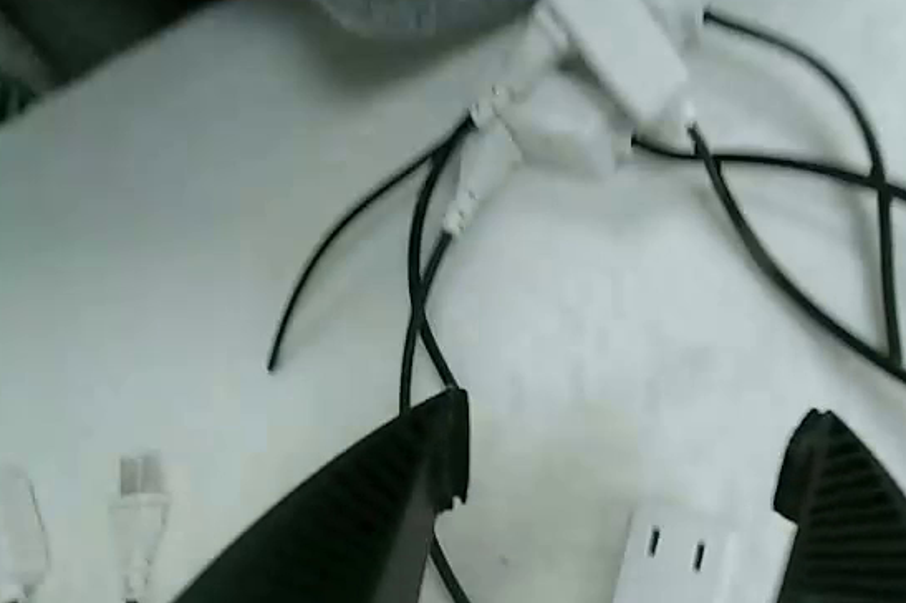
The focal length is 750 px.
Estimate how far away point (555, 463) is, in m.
0.230
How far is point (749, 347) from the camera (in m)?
0.213
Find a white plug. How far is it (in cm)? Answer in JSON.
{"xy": [138, 511], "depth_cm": 31.0}
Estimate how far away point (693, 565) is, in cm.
20.2
